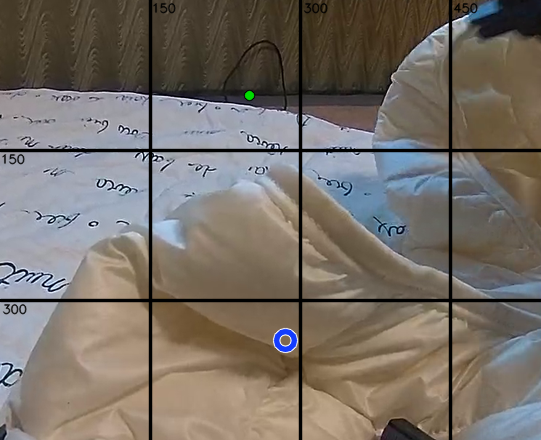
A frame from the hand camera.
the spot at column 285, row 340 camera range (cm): 15.3
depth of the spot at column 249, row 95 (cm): 98.9
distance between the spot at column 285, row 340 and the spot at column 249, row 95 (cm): 87.9
